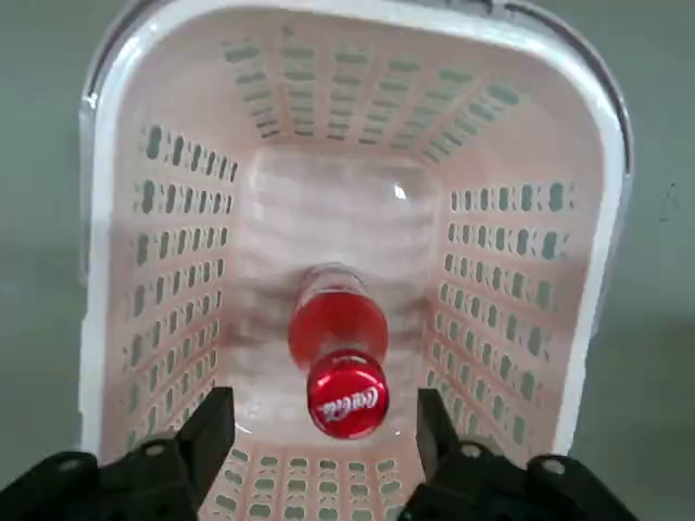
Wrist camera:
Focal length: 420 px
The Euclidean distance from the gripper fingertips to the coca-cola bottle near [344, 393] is 0.02 m.
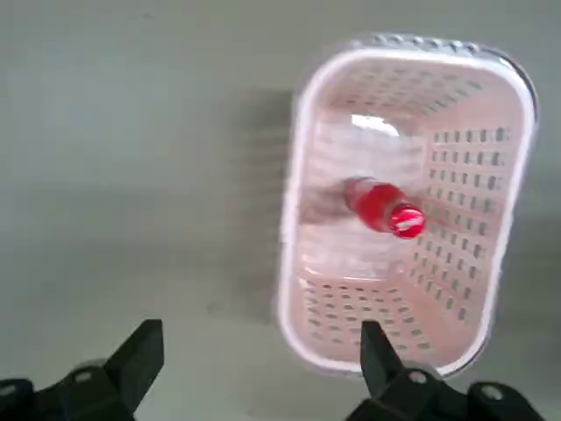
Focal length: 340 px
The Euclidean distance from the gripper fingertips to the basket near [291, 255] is 0.15 m.
